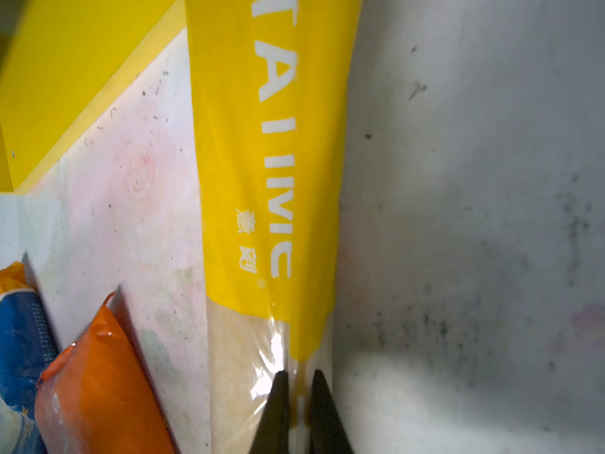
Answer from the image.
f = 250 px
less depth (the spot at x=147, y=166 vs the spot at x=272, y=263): The spot at x=272, y=263
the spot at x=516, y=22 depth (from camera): 0.077m
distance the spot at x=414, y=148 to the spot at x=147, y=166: 0.173m
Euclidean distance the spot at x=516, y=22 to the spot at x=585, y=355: 0.091m
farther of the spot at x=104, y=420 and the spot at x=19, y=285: The spot at x=19, y=285
